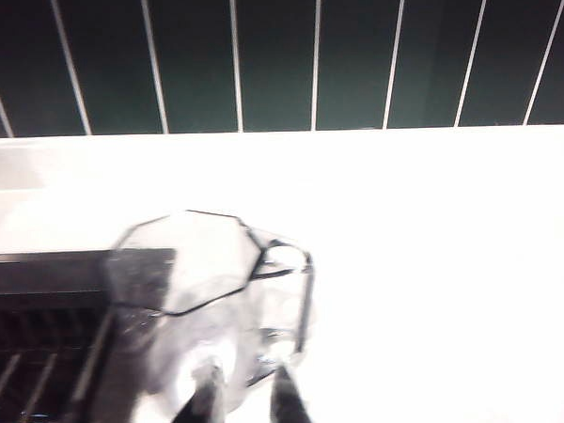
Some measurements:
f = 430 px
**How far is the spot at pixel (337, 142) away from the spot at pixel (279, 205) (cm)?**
About 9.2 cm.

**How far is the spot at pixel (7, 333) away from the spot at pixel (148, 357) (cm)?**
About 15.4 cm.

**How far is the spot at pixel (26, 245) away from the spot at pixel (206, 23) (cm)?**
About 25.5 cm.

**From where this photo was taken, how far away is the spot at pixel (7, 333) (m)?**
The depth is 0.352 m.

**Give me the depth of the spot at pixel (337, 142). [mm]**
Close to 452 mm.

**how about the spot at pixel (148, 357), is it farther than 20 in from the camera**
No.

